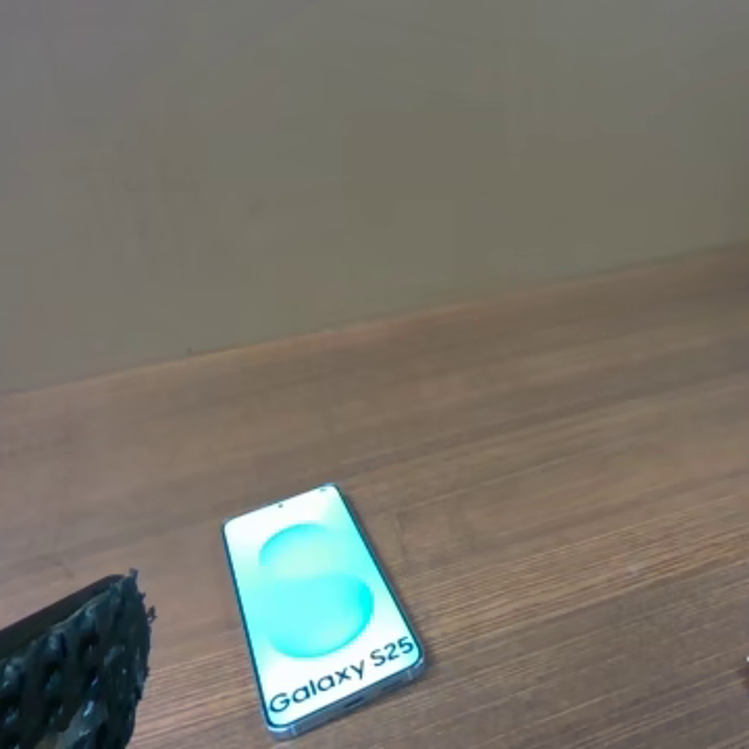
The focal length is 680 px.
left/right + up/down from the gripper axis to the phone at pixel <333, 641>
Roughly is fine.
To line the gripper up with the phone at pixel <333, 641> in its own frame, it should move 2 inches left and 7 inches down.
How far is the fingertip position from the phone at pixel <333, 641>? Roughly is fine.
From the fingertips, the distance to the phone at pixel <333, 641> comes to 9 inches.
